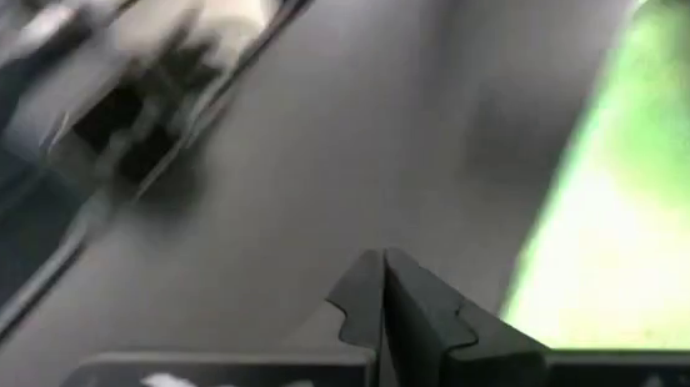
camera depth of point (449, 48) = 8.0 in
point (534, 215) camera depth = 5.9 in
lens-to-point (219, 134) distance = 7.5 in
distance camera to point (203, 297) = 5.9 in
distance point (219, 134) to point (99, 341) = 3.9 in
viewer distance to point (99, 341) = 5.7 in
depth at point (260, 277) = 5.9 in
point (198, 336) range from camera = 5.6 in
